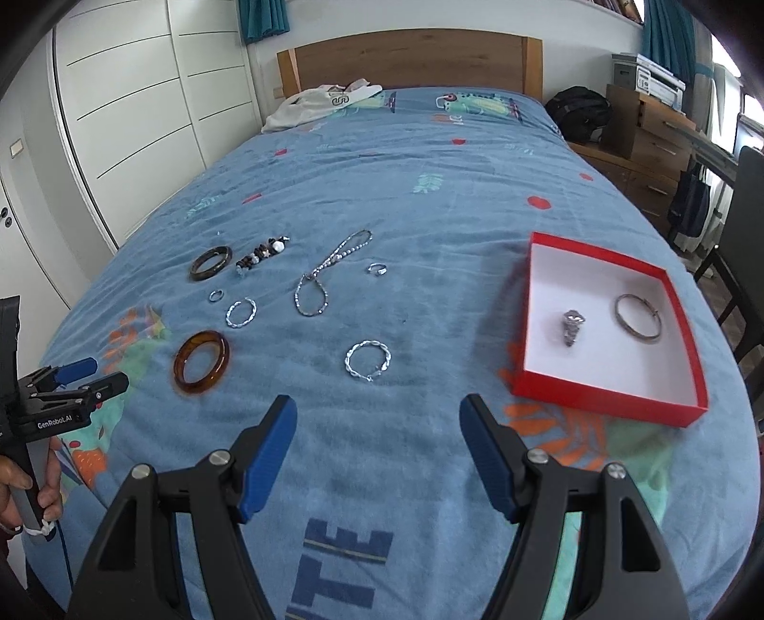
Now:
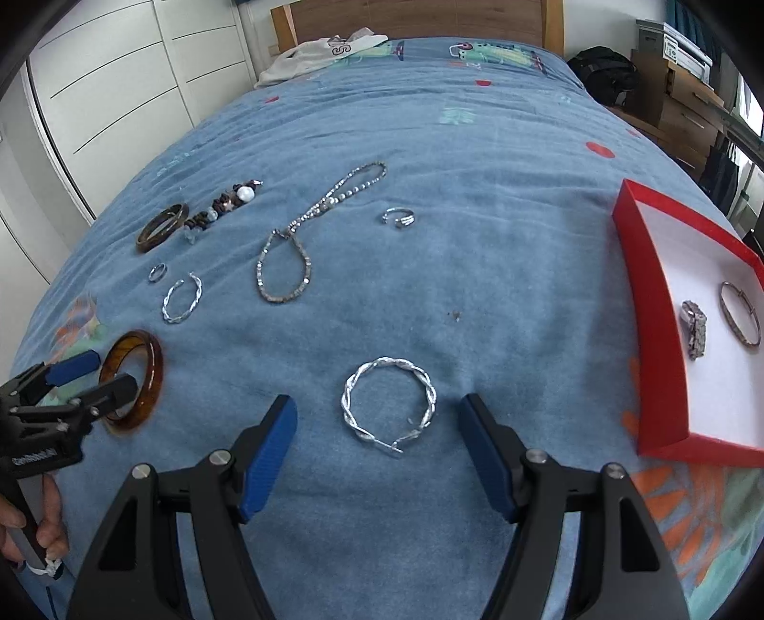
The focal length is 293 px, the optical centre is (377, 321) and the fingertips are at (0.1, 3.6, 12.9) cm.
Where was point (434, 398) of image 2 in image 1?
[389, 357]
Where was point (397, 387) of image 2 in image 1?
[371, 354]
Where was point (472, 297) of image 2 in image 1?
[412, 311]
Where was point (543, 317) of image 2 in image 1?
[450, 321]
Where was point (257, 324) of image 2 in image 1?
[298, 326]
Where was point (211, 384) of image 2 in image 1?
[270, 358]
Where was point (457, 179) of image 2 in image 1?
[416, 242]
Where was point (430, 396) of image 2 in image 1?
[387, 356]
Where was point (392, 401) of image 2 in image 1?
[369, 359]
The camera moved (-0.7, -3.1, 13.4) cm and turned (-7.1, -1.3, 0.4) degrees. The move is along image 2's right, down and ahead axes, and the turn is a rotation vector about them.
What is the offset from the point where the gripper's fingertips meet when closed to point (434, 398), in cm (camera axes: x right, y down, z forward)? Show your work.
Same point in image 1: (389, 357)
Lens distortion: small
Without the rotation = (389, 357) rotated by (7.1, 1.3, -0.4) degrees = (396, 320)
Disparity in y = 320 − 398 = -78 px
Pixels from centre = 320 − 321 = -1 px
Depth = (focal length × move down − pixels from centre × move ahead) / disparity = (293 × (-3.1) − (-1) × 13.4) / (-78) = (-908.3 − (-13.4)) / (-78) = -894.9 / (-78) = 11.5 cm
Right of the camera ≈ 2.3 cm
Down from the camera ≈ 3.2 cm
Offset = (right, down, depth) − fingertips = (2.3, 3.2, 11.5) − (0.1, 3.6, 12.9) = (2.2, -0.4, -1.4) cm
Between the fingers? maybe
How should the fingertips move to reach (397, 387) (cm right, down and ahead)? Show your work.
Same point in image 1: (371, 354)
Lens distortion: small
Without the rotation = (371, 354) rotated by (7.1, 1.3, -0.4) degrees = (378, 318)
Disparity in y = 318 − 387 = -69 px
Pixels from centre = 318 − 321 = -3 px
Depth = (focal length × move down − pixels from centre × move ahead) / disparity = (293 × (-3.1) − (-3) × 13.4) / (-69) = (-908.3 − (-40.2)) / (-69) = -868.1 / (-69) = 12.6 cm
Right of the camera = (x − centre x) × depth / focal length = (397 − 377) × 12.6 / 293 = 0.9 cm
Down from the camera = (y − centre y) × depth / focal length = (387 − 321) × 12.6 / 293 = 2.8 cm
Offset = (right, down, depth) − fingertips = (0.9, 2.8, 12.6) − (0.1, 3.6, 12.9) = (0.8, -0.8, -0.3) cm
Between the fingers? yes
